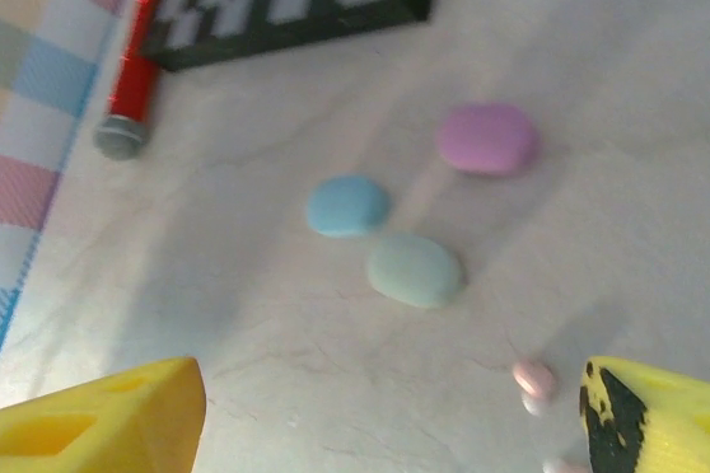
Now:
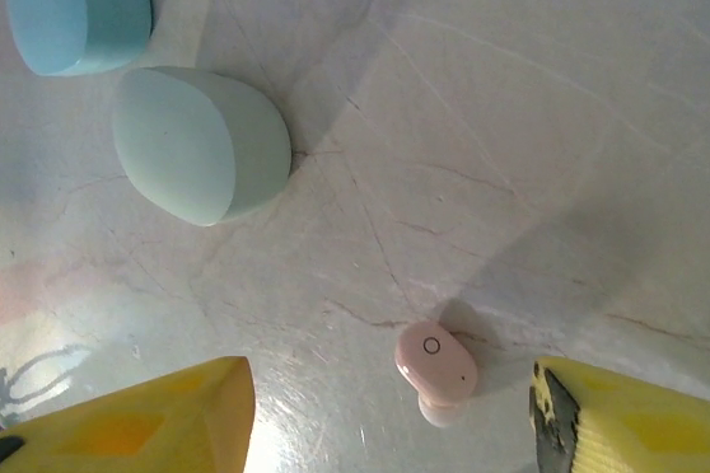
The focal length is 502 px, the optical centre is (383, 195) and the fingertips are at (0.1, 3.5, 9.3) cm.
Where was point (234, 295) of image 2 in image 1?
[399, 364]
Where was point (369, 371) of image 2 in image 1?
[487, 399]
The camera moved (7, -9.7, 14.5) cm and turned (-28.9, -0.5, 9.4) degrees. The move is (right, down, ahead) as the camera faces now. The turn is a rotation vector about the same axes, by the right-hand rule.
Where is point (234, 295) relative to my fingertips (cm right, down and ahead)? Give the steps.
In image 1: (399, 364)
Lens distortion: small
Corrected for the turn = (399, 364) rotated by (28.9, 0.5, -9.4) degrees = (409, 100)
Disparity in y = 100 - 295 = -195 px
Pixels from centre = 100 - 195 = -95 px
Depth = (focal length × move down - pixels from centre × move ahead) / disparity = (502 × (-9.7) - (-95) × 14.5) / (-195) = (-4869.4 - (-1377.5)) / (-195) = -3491.9 / (-195) = 17.9 cm
Right of the camera = (x - centre x) × depth / focal length = (234 - 383) × 17.9 / 502 = -5.3 cm
Down from the camera = (y - centre y) × depth / focal length = (295 - 195) × 17.9 / 502 = 3.6 cm
From the fingertips = (right, down, depth) - fingertips = (-5.3, 3.6, 17.9) - (0.1, 3.5, 9.3) = (-5.4, 0.1, 8.6) cm
Between the fingers? no
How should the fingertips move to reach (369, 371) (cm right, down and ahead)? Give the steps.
In image 1: (487, 399)
Lens distortion: small
Corrected for the turn = (487, 399) rotated by (28.9, 0.5, -9.4) degrees = (495, 118)
Disparity in y = 118 - 371 = -253 px
Pixels from centre = 118 - 195 = -77 px
Depth = (focal length × move down - pixels from centre × move ahead) / disparity = (502 × (-9.7) - (-77) × 14.5) / (-253) = (-4869.4 - (-1116.5)) / (-253) = -3752.9 / (-253) = 14.8 cm
Right of the camera = (x - centre x) × depth / focal length = (369 - 383) × 14.8 / 502 = -0.4 cm
Down from the camera = (y - centre y) × depth / focal length = (371 - 195) × 14.8 / 502 = 5.2 cm
From the fingertips = (right, down, depth) - fingertips = (-0.4, 5.2, 14.8) - (0.1, 3.5, 9.3) = (-0.5, 1.7, 5.5) cm
Between the fingers? no
